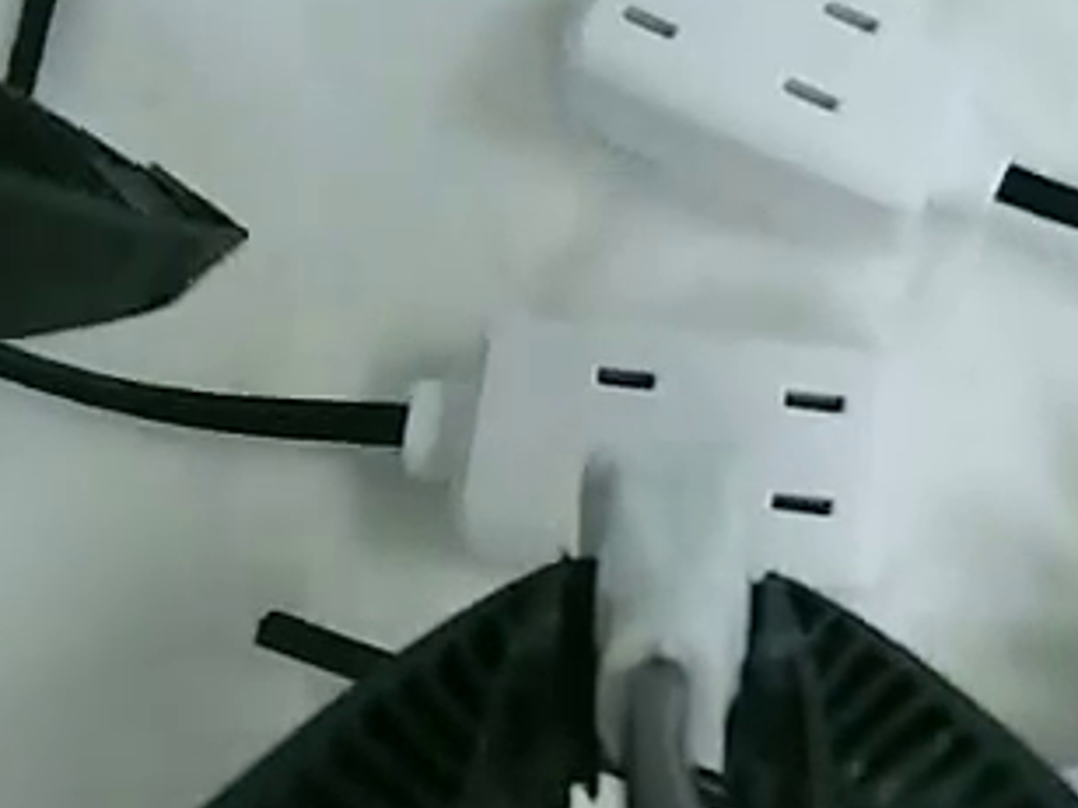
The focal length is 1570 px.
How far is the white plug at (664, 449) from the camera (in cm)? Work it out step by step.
Physical size ≈ 5.6 cm
Opposite edges: (411, 430), (875, 465)
Size in the image = √((875 − 411)² + (465 − 430)²) = 465 px
Depth = focal length × physical size ÷ size in the image = 1570 × 5.6 ÷ 465 = 18.9 cm
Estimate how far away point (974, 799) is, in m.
0.100
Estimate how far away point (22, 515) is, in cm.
19.0
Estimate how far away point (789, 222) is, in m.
0.204
